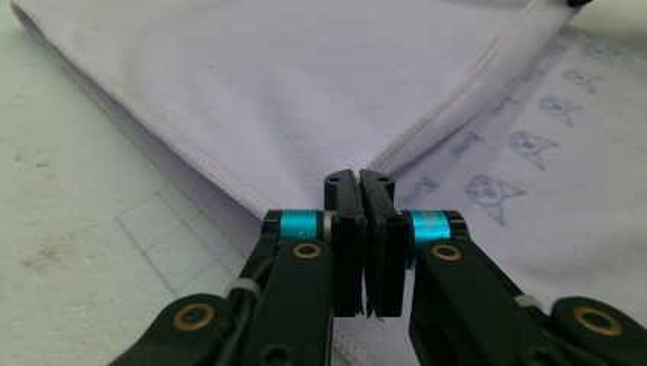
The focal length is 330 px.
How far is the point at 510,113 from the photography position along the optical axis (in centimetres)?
21.3

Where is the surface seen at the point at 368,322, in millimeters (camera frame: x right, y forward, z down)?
(14, 107, 45)

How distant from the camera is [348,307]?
0.279 ft

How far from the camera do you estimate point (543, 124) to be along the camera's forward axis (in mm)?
209

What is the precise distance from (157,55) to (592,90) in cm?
31.5

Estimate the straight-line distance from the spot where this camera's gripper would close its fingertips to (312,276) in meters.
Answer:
0.051

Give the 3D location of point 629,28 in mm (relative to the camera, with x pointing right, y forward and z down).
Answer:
(295, 318, -149)

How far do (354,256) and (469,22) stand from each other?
29.9 centimetres

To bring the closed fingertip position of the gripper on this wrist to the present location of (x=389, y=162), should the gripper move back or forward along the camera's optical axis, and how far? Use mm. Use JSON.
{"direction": "forward", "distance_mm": 64}

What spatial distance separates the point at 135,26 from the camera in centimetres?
25.1

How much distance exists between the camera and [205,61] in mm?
228

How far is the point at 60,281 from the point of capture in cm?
12.6

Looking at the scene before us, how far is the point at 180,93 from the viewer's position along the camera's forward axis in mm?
211

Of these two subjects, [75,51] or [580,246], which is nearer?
[580,246]

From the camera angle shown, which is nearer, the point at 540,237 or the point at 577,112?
the point at 540,237

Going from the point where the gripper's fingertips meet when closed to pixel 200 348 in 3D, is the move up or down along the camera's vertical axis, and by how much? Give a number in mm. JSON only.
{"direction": "down", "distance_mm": 17}

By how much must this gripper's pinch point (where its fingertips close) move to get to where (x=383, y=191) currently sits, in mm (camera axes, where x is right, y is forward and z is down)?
(8, -17, -5)

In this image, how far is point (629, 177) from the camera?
0.182m

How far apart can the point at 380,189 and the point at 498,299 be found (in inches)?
1.86

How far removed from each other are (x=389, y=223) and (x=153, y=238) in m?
0.108

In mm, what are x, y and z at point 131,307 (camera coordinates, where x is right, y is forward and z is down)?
(-71, 122, 46)

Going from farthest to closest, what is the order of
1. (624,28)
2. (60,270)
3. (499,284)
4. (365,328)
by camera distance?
(624,28) → (60,270) → (365,328) → (499,284)

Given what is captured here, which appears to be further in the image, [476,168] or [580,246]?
[476,168]

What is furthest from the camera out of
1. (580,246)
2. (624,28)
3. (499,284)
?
(624,28)

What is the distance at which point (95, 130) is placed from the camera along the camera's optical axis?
0.179 metres

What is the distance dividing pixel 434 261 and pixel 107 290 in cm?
12.2

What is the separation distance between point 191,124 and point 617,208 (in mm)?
234
